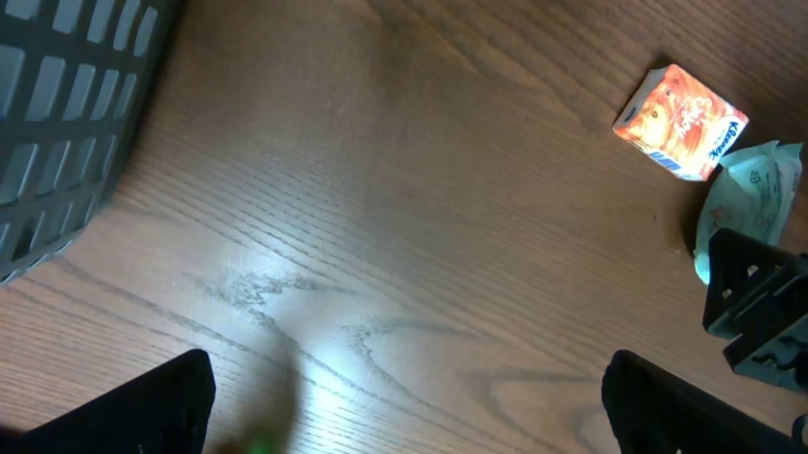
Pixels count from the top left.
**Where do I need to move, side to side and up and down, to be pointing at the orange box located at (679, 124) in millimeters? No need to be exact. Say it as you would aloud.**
one hundred eighty-eight millimetres right, thirteen millimetres up

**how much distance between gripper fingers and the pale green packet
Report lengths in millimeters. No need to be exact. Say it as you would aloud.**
three hundred thirty-two millimetres

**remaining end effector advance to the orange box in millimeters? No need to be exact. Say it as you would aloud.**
two hundred twelve millimetres

